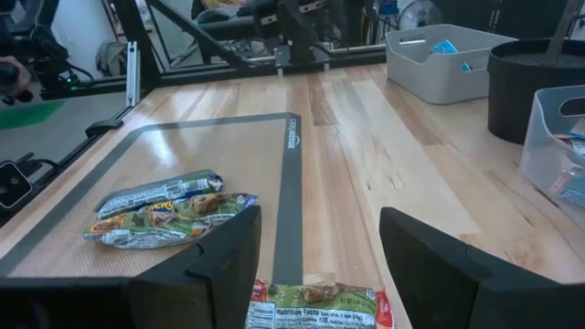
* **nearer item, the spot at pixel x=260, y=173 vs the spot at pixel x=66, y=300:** the spot at pixel x=66, y=300
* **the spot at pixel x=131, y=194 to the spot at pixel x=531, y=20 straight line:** 4.077 m
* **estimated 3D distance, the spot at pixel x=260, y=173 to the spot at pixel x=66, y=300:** 0.335 m
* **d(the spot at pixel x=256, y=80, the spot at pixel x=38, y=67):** 0.499 m
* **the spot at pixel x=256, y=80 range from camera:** 0.687 m
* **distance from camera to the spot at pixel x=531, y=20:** 3.026 m
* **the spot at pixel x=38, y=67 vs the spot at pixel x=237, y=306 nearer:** the spot at pixel x=237, y=306
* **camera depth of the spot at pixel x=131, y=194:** 0.316 m
